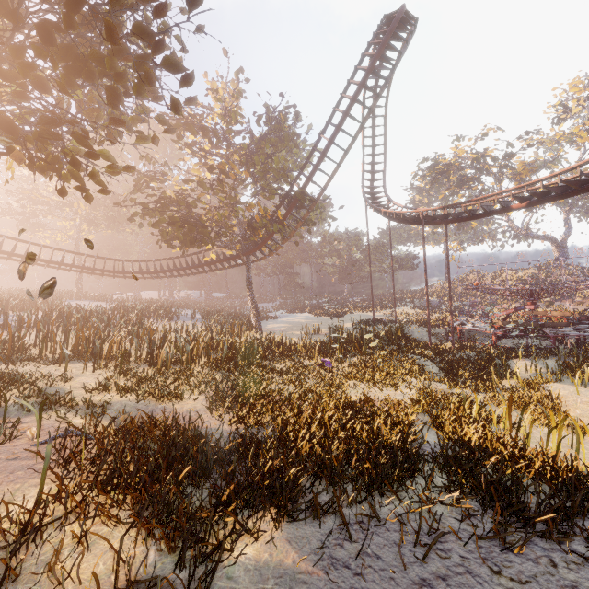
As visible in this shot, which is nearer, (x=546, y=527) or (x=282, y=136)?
(x=546, y=527)

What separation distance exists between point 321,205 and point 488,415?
17764mm

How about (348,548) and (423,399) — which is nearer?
(348,548)

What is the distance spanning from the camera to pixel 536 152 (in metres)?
46.1

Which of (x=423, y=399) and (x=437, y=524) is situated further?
(x=423, y=399)

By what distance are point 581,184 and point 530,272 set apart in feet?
145

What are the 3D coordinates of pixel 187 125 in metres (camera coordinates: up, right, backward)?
(11.37, -7.22, -19.83)

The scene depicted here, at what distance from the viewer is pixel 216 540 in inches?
135

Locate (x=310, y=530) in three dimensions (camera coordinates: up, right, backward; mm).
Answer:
(-2982, 203, -3721)

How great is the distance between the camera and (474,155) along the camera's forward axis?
4288 centimetres

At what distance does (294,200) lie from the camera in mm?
20875

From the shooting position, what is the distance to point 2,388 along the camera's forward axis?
7727mm

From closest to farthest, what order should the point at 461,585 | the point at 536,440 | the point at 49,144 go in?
the point at 461,585
the point at 49,144
the point at 536,440

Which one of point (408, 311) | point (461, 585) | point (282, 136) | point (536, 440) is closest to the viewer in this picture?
point (461, 585)

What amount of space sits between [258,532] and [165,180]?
79.9 feet

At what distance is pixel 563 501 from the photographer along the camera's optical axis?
398cm

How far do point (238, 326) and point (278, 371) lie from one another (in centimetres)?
1057

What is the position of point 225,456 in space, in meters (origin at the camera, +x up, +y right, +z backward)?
(-2.83, -1.21, -5.12)

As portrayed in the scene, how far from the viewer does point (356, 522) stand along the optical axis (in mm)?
3918

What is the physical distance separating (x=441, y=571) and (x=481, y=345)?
2292 cm

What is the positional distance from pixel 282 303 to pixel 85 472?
6032cm

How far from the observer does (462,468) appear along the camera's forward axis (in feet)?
16.9

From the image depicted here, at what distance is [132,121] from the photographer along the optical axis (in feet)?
29.2
